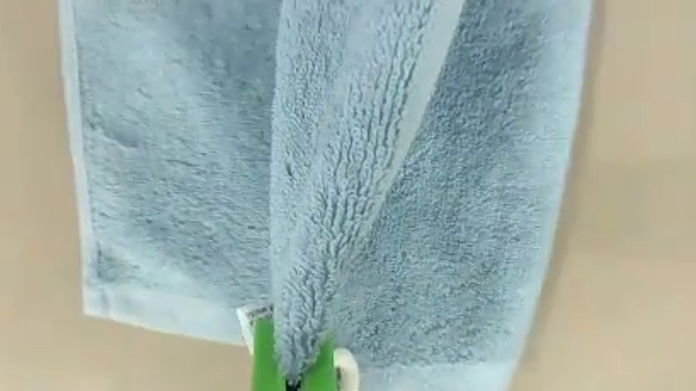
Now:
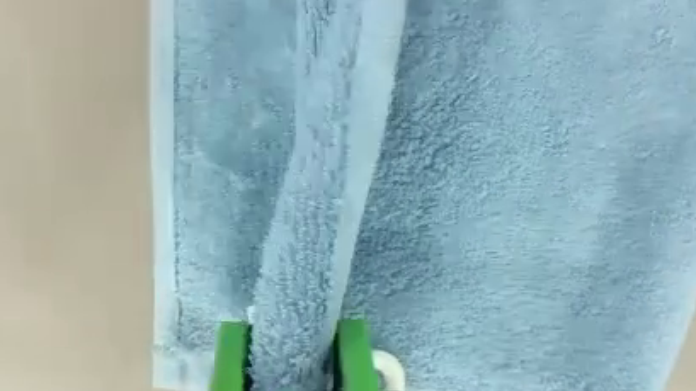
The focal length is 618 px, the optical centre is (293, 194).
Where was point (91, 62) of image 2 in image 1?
[23, 69]
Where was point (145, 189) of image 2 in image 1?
[67, 160]
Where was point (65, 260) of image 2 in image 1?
[19, 218]
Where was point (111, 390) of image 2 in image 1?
[60, 322]
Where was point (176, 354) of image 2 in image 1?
[100, 287]
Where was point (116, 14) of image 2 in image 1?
[37, 34]
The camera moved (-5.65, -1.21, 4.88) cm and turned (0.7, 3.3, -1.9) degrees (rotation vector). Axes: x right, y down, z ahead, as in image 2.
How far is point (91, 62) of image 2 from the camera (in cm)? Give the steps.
In image 1: (23, 69)
Lens distortion: too large to triangulate
Estimated depth ≈ 15.8 cm
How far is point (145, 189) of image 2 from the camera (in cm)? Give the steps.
In image 1: (67, 160)
Lens distortion: too large to triangulate
Estimated depth ≈ 17.0 cm
